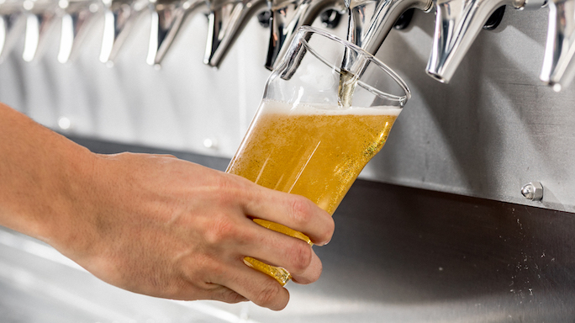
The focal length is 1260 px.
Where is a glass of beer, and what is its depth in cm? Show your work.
Pixel: (317, 124)
Endpoints: (246, 261), (357, 46)
Apparent size = sqrt((357 - 246)**2 + (261 - 46)**2) = 242 px
Real size ~ 15.4 cm
Depth = focal length * real size / apparent size = 1260 * 15.4 / 242 = 80.2 cm
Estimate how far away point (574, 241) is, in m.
0.898
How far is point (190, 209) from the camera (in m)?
0.756
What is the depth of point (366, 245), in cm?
108.9
